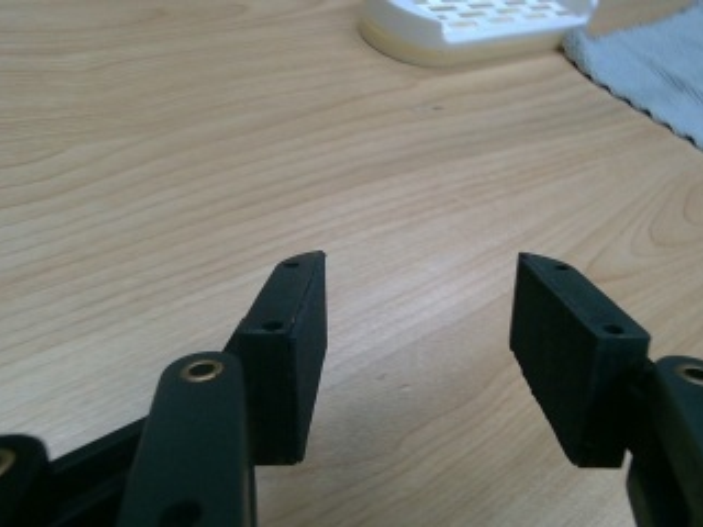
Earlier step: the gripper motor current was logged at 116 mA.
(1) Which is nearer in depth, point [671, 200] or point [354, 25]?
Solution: point [671, 200]
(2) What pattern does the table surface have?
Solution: It has a light wood grain pattern with wavy lines.
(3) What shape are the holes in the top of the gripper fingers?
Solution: Round
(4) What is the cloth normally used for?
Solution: Wiping or cleaning surfaces
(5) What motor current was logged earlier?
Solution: 116 mA
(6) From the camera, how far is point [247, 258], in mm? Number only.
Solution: 155
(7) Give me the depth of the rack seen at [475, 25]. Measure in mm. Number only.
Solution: 251
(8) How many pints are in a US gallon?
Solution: 8 pints
